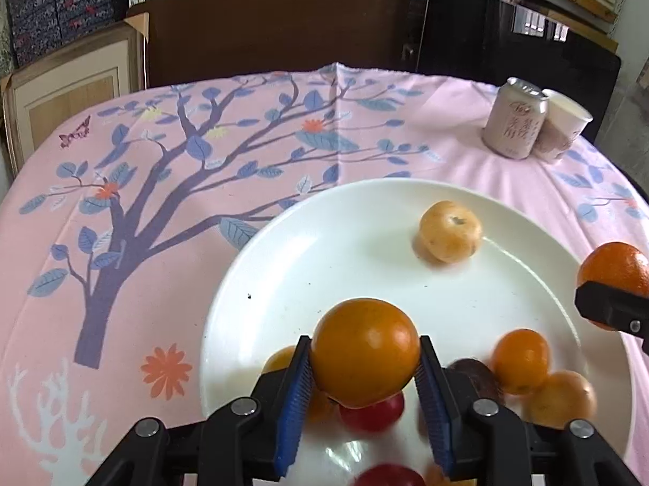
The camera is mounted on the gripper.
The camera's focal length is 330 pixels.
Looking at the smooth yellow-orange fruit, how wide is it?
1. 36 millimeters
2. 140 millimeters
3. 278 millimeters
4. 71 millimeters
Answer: 1
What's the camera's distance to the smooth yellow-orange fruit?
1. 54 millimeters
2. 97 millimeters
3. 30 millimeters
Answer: 2
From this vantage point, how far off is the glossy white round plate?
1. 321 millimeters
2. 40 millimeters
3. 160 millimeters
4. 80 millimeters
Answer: 3
